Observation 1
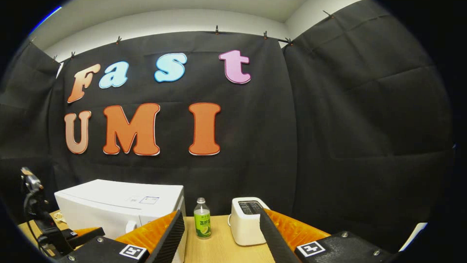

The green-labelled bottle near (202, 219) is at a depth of 46.8cm.
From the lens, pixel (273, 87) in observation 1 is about 92.7cm away.
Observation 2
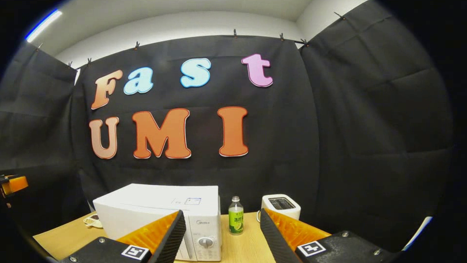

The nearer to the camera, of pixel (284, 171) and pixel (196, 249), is pixel (196, 249).
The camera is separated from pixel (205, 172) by 82.2cm.
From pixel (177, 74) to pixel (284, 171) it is 92.7cm.
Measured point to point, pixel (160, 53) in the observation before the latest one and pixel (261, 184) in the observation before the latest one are 108.0cm apart.
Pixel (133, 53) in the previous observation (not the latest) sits 75.4cm from the camera.
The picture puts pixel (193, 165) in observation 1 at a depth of 76.7cm.
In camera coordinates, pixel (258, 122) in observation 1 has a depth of 87.0cm.
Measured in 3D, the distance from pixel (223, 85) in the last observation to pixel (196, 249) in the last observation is 90.0cm.
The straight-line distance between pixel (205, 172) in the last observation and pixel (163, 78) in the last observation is 69.0cm.
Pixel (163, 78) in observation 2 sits 86.1cm from the camera.
